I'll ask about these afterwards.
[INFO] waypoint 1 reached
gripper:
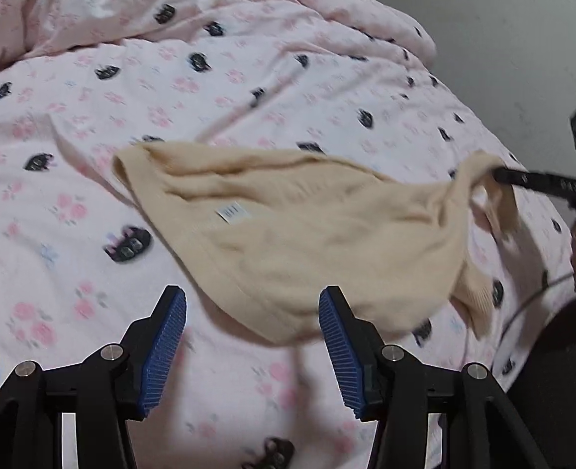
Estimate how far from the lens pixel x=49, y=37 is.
About 260 mm.

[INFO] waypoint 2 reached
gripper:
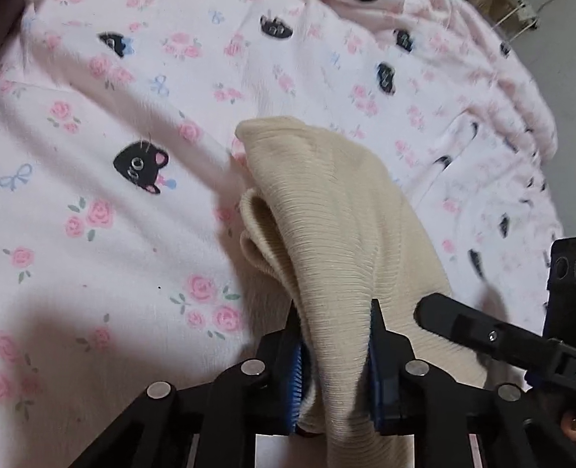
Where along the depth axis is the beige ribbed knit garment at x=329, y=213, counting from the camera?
About 108 mm.

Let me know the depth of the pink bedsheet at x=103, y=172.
About 111 mm.

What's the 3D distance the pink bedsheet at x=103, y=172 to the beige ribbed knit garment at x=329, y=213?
About 94 mm.

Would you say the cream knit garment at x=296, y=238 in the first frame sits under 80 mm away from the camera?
No.

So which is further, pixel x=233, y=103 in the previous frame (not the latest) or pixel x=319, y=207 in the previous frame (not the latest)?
Pixel x=233, y=103 in the previous frame (not the latest).

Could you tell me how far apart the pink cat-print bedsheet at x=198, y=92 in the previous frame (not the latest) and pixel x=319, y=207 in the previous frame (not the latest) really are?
About 226 mm.

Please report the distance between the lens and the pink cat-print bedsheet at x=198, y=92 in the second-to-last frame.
About 328 mm.

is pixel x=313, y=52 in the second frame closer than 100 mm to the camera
No.

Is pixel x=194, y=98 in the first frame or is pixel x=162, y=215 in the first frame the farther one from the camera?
Pixel x=194, y=98 in the first frame.

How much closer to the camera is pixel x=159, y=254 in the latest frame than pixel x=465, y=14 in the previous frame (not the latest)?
946 mm.

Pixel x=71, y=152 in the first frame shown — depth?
About 197 mm.

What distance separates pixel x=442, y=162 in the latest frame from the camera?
About 247 mm.

